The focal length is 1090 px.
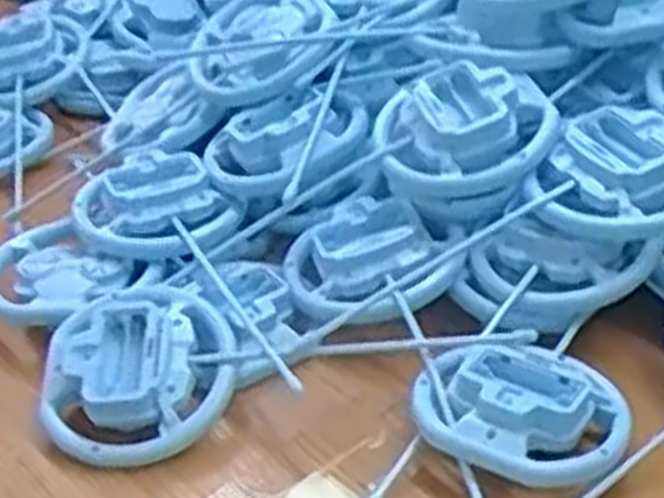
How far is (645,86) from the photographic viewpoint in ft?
2.12

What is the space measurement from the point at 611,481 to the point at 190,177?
0.34m

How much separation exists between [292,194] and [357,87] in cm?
11.9

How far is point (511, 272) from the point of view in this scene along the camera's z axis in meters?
0.62

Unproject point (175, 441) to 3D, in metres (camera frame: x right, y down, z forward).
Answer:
(-0.081, 0.100, 0.557)

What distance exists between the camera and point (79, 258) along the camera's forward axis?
68.6 cm

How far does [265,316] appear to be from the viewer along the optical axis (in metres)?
0.62

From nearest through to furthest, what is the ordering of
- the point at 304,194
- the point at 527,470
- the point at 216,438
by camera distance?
the point at 527,470, the point at 216,438, the point at 304,194

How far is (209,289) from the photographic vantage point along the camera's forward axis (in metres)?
0.65

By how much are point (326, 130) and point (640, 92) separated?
19.1 centimetres

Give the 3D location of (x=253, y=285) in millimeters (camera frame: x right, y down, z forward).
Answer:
(-47, 22, 656)

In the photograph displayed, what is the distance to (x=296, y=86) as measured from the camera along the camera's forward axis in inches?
28.29

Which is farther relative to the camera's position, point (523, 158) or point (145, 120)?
point (145, 120)

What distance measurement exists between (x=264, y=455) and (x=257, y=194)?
19.5 cm

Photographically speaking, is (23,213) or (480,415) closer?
(480,415)

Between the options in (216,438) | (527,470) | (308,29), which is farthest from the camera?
(308,29)

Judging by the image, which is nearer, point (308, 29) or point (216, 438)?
point (216, 438)

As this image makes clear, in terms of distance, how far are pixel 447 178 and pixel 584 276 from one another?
9.4 cm

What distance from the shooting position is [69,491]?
551 mm

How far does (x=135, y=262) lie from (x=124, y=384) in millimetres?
137

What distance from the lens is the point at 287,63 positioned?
28.92 inches

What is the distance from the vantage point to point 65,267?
2.225ft

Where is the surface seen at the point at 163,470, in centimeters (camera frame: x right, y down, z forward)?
(-8.8, 11.6, 56.4)
